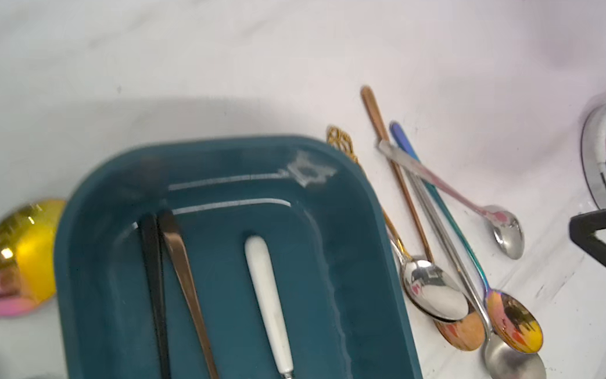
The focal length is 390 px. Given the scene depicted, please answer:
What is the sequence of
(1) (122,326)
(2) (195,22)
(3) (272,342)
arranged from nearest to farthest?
(1) (122,326) → (3) (272,342) → (2) (195,22)

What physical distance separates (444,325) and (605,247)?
0.117 m

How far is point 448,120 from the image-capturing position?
0.355 metres

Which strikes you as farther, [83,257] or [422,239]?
[422,239]

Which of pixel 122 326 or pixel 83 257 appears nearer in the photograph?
pixel 83 257

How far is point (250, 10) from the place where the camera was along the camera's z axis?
30.4cm

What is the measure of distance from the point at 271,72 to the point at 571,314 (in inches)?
13.46

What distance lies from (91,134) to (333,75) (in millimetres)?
178

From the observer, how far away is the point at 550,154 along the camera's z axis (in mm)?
397

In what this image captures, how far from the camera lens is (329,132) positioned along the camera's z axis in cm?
30.4

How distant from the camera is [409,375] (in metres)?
0.210

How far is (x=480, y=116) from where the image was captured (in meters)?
0.372

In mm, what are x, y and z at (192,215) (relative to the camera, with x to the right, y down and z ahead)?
(-69, 17, 245)

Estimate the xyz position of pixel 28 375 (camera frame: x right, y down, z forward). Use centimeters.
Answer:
(-13.9, 8.9, 18.9)

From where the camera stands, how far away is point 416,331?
0.947ft

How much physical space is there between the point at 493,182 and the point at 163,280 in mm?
293

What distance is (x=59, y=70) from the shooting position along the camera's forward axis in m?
0.242

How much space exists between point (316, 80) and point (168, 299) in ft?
0.609

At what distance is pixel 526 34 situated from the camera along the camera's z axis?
16.88 inches

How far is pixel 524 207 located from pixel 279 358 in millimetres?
271

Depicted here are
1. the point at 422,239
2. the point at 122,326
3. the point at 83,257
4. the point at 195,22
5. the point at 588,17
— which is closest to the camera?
the point at 83,257

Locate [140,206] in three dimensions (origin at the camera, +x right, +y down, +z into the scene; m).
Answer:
(-0.091, 0.010, 0.220)

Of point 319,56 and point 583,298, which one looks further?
point 583,298
